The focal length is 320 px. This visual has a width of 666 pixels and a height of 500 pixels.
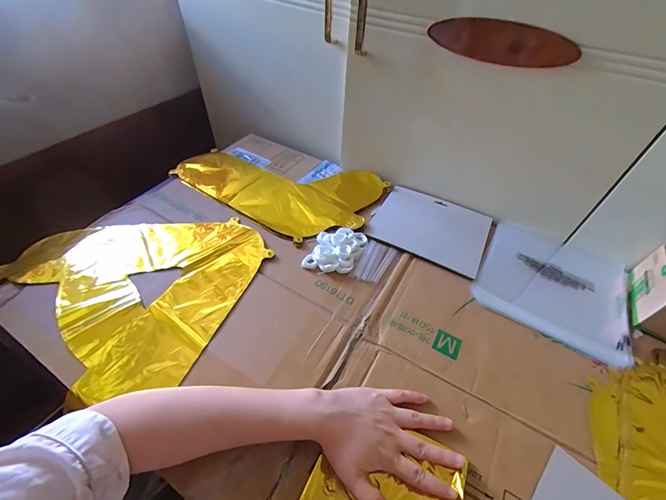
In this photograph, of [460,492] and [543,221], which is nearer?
[460,492]

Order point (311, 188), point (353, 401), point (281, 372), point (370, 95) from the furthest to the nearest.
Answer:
point (311, 188)
point (370, 95)
point (281, 372)
point (353, 401)

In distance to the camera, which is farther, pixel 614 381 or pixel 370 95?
pixel 370 95

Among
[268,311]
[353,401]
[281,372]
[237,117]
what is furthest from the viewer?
[237,117]

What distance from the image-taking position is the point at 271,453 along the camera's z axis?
339 mm

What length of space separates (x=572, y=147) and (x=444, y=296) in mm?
394

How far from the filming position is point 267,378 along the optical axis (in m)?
0.385

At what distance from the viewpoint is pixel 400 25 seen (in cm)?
51.8

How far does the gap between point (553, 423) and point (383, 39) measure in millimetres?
597

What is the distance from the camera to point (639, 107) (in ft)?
1.737

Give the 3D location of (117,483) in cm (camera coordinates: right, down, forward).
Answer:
(-18.4, 19.9, 27.0)

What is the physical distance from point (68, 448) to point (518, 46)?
0.644 m

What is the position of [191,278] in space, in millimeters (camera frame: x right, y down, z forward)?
(-211, 43, 472)

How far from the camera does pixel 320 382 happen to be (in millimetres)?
388

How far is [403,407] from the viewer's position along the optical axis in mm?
363

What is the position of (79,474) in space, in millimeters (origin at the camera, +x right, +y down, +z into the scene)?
(-193, 170, 240)

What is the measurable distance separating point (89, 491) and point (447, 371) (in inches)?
14.59

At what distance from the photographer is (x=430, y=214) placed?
0.621 m

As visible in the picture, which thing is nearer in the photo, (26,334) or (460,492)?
(460,492)

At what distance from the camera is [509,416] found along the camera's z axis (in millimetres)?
372

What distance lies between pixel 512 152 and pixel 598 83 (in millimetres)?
161

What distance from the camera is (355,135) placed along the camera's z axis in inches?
24.90

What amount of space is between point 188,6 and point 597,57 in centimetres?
90.7
